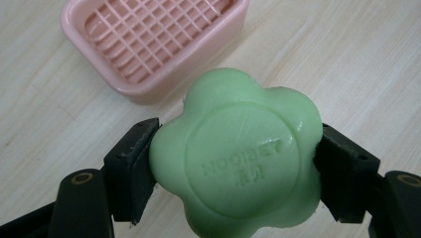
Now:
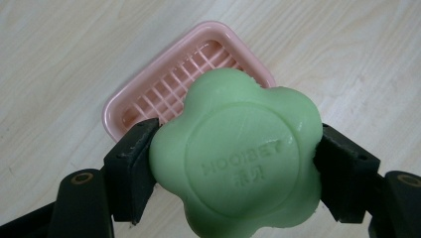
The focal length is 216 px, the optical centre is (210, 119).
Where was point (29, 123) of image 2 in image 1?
out of view
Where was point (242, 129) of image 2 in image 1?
moved
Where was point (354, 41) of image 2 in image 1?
out of view
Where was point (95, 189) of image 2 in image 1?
on the gripper
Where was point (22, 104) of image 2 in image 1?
out of view
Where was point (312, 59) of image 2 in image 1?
out of view
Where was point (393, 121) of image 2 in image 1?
[383, 41]
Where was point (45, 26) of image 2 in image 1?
out of view
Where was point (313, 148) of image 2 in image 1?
on the gripper
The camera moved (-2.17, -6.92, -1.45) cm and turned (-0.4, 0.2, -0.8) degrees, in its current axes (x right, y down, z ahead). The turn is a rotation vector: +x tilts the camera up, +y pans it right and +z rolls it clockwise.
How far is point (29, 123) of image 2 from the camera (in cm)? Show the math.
Same point in image 1: out of view, so can't triangulate
Depth ≈ 18.6 cm
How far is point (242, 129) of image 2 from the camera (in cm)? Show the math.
Same point in image 1: it moved, so can't triangulate
Depth ≈ 7.3 cm
